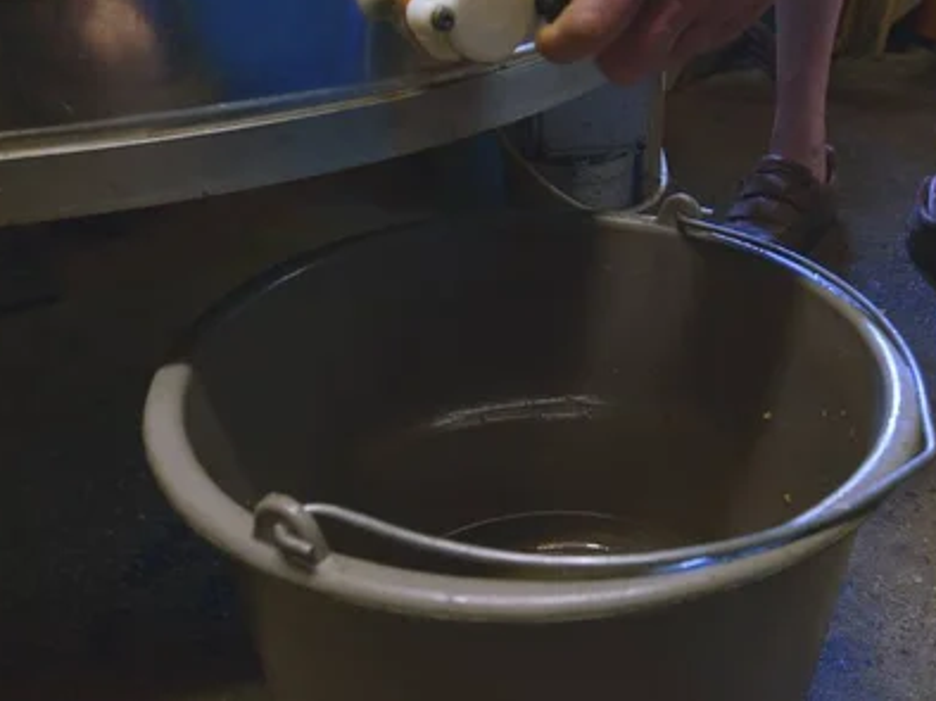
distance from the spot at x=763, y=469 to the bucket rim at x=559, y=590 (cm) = 33.2
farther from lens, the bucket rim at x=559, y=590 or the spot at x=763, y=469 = spot at x=763, y=469
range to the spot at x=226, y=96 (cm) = 80.4
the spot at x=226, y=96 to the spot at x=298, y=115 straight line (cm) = 4.0
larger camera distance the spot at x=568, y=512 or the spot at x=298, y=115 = spot at x=568, y=512
